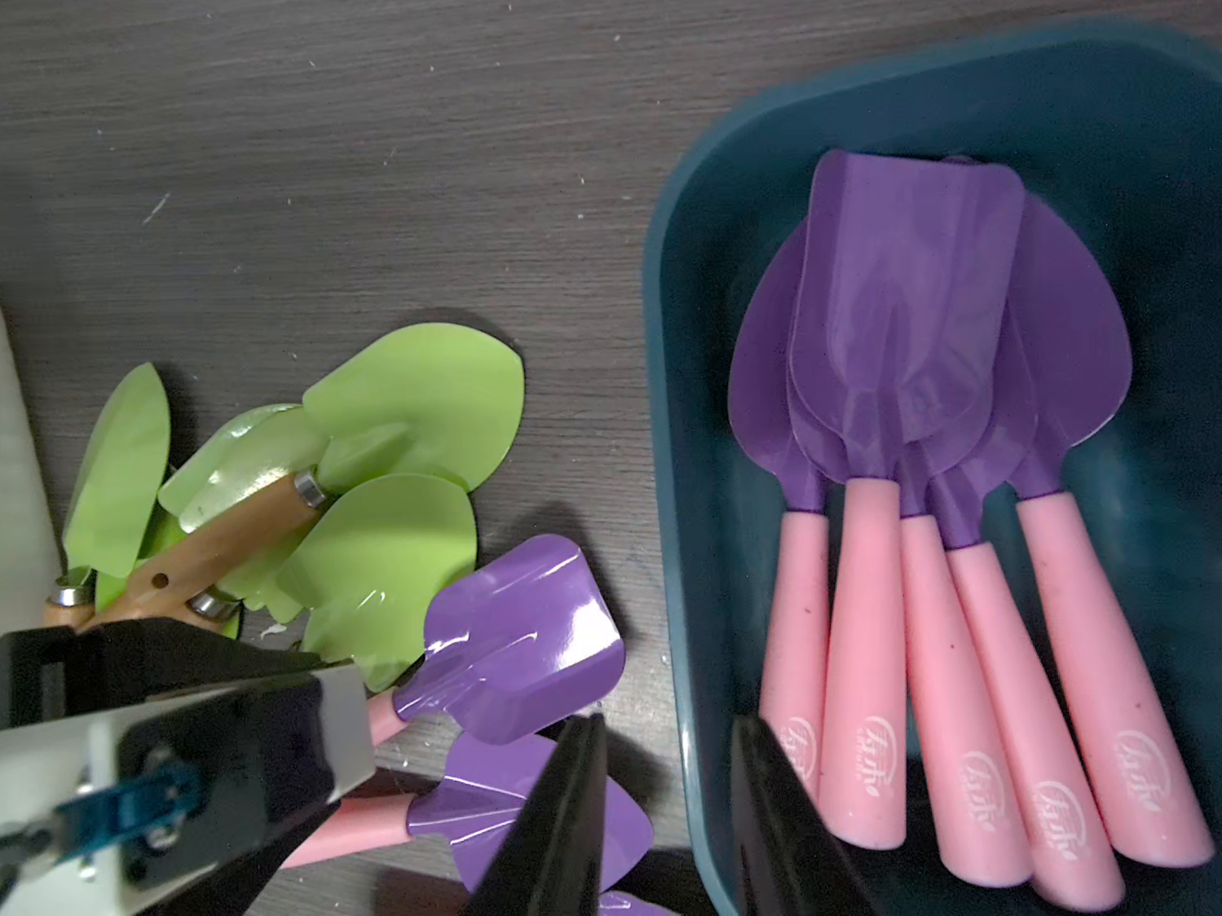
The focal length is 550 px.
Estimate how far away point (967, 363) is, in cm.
18.1
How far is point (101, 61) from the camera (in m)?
0.294
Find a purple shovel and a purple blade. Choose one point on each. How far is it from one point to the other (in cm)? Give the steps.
Purple shovel: at (1062, 299), depth ≈ 17.5 cm
Purple blade: at (524, 653), depth ≈ 22.8 cm
Gap across the image ≈ 22.5 cm
Depth gap = 22.8 - 17.5 = 5.3 cm
Straight-line distance = √(gap across the image² + depth gap²) = √(22.5² + 5.3²) = 23.1 cm
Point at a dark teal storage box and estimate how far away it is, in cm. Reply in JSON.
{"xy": [1127, 119], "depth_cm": 14.8}
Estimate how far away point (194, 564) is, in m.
0.236
